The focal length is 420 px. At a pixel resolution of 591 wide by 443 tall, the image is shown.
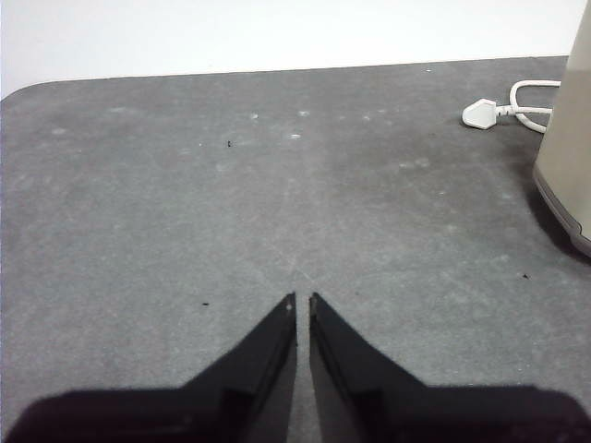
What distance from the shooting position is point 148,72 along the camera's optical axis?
69.0 centimetres

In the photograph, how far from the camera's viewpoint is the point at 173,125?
0.52 m

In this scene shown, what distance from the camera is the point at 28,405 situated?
22.1cm

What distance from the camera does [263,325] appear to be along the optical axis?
0.349 feet

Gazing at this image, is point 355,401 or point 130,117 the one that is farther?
point 130,117

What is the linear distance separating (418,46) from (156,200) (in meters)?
0.54

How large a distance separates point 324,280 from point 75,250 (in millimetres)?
194

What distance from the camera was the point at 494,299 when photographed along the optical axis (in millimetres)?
276

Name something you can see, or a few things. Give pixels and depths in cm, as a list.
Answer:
- white plug [483, 112]: 48.9 cm

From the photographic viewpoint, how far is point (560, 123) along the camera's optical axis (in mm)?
323

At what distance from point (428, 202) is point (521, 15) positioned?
0.52 meters

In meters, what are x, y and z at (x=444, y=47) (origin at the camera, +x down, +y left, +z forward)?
(-0.295, -0.240, 0.712)

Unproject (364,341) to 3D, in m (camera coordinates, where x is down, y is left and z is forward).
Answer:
(0.028, -0.014, 0.097)

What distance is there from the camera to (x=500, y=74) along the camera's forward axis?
648 millimetres

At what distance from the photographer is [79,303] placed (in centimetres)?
28.0

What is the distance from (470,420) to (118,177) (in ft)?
1.39

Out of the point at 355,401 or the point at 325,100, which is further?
the point at 325,100

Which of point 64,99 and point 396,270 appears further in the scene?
point 64,99
